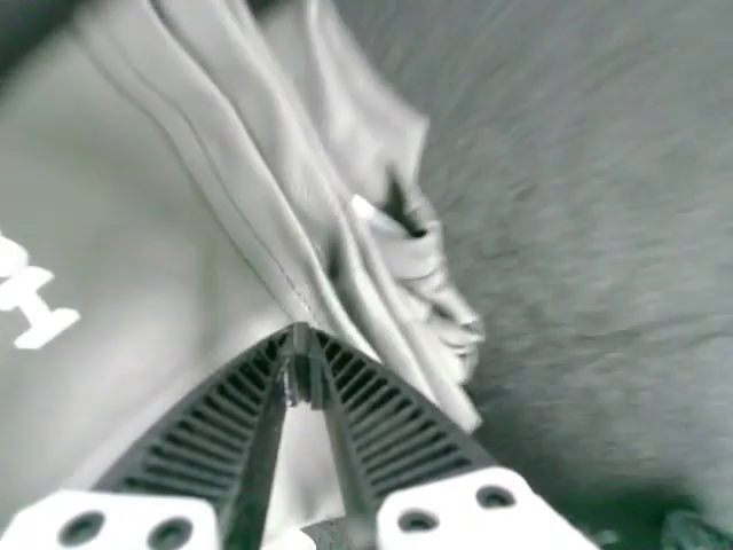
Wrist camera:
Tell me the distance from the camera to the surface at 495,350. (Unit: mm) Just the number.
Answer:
150
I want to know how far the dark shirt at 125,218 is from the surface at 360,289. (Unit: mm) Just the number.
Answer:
70
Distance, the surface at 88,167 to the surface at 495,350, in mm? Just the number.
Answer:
124
